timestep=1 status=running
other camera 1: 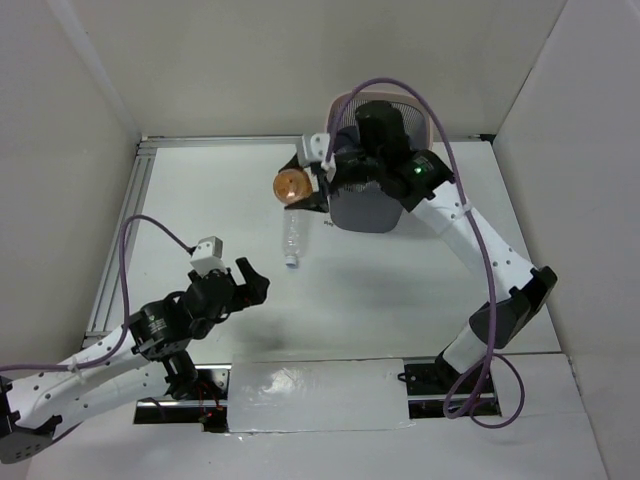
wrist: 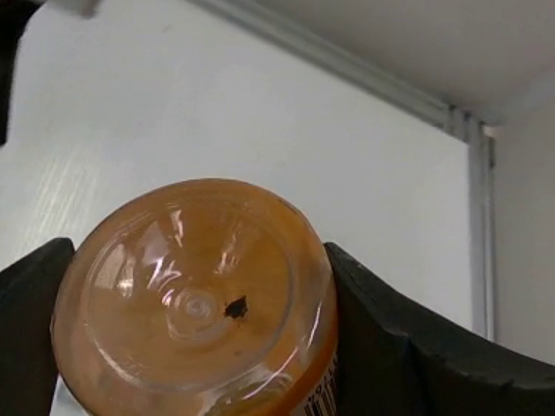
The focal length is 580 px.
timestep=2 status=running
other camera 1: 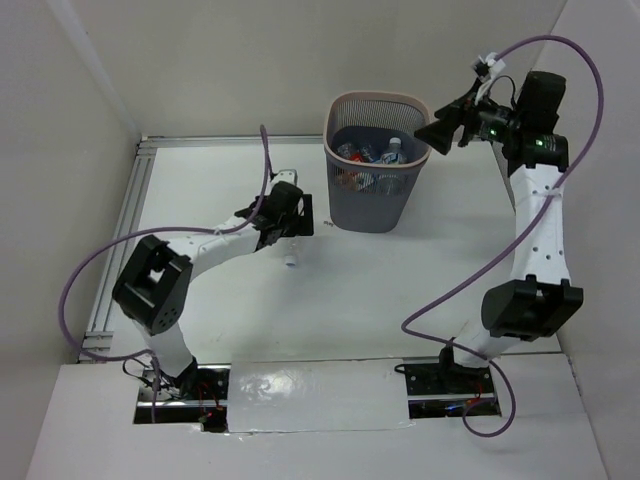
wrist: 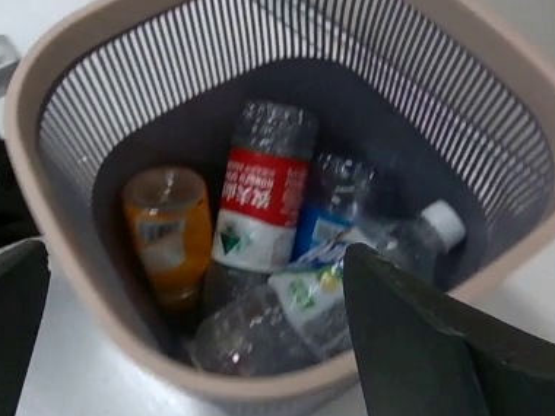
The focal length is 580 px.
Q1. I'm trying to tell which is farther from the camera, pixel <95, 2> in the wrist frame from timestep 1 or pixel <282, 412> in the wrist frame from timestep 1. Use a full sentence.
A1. Between pixel <95, 2> in the wrist frame from timestep 1 and pixel <282, 412> in the wrist frame from timestep 1, the greater distance from the camera belongs to pixel <95, 2> in the wrist frame from timestep 1.

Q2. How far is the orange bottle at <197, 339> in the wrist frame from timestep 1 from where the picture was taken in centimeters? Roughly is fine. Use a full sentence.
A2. The camera's distance to the orange bottle at <197, 339> in the wrist frame from timestep 1 comes out to 11 centimetres.

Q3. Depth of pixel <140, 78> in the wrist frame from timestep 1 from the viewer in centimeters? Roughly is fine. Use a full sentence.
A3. Pixel <140, 78> in the wrist frame from timestep 1 lies at roughly 60 centimetres from the camera.

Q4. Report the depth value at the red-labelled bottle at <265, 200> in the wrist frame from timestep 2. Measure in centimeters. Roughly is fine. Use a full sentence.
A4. Along the camera's viewing axis, the red-labelled bottle at <265, 200> in the wrist frame from timestep 2 is 42 centimetres out.

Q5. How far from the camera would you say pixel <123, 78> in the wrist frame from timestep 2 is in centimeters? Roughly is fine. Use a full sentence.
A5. The photo places pixel <123, 78> in the wrist frame from timestep 2 at a depth of 36 centimetres.

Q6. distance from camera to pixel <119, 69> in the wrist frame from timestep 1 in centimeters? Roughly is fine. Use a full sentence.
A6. The distance between the lens and pixel <119, 69> in the wrist frame from timestep 1 is 59 centimetres.

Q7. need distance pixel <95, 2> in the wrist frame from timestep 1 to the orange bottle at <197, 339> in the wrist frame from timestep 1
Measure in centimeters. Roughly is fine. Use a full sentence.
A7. The orange bottle at <197, 339> in the wrist frame from timestep 1 lies at a distance from pixel <95, 2> in the wrist frame from timestep 1 of about 19 centimetres.

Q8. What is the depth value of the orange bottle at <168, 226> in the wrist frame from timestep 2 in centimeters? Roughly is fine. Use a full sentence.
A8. The distance between the lens and the orange bottle at <168, 226> in the wrist frame from timestep 2 is 41 centimetres.

